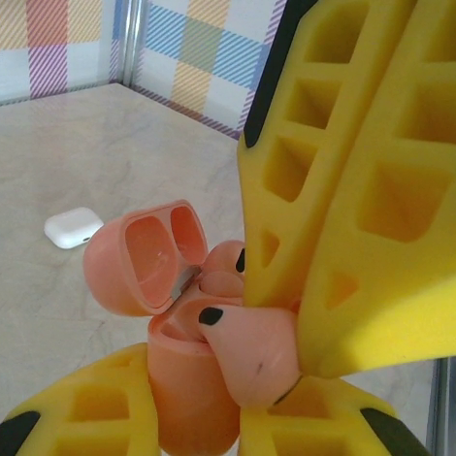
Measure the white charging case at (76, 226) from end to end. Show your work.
True size ~ 5.8 cm
Edge pixels: (48, 236), (100, 219)
Size in the image = sqrt((100 - 48)**2 + (236 - 219)**2) = 55 px
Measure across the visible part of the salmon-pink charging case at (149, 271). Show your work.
True size ~ 2.0 cm
Edge pixels: (130, 214), (163, 311)
Size in the image = sqrt((163 - 130)**2 + (311 - 214)**2) = 102 px
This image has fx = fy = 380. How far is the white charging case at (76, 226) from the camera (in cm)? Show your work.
Depth = focal length * true size / size in the image = 380 * 5.8 / 55 = 40.1 cm
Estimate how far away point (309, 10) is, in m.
0.068
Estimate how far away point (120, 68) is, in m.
0.865
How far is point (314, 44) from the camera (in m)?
0.067
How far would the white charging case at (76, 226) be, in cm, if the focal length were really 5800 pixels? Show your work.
Depth = focal length * true size / size in the image = 5800 * 5.8 / 55 = 611.6 cm
